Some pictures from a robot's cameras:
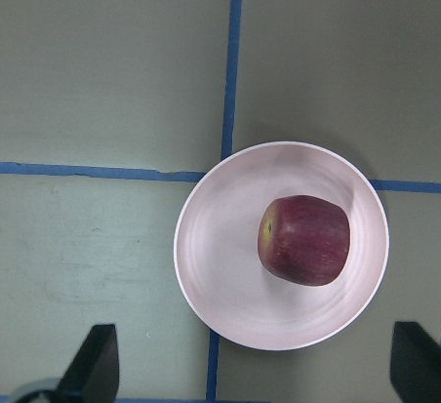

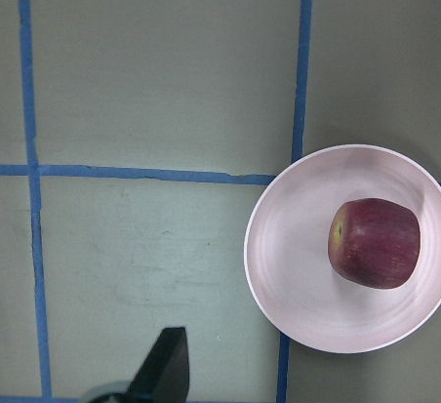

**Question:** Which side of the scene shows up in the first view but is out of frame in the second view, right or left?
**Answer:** Right.

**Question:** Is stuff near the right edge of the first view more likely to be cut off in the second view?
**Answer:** Yes.

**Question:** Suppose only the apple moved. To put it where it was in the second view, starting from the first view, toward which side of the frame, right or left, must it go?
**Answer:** Right.

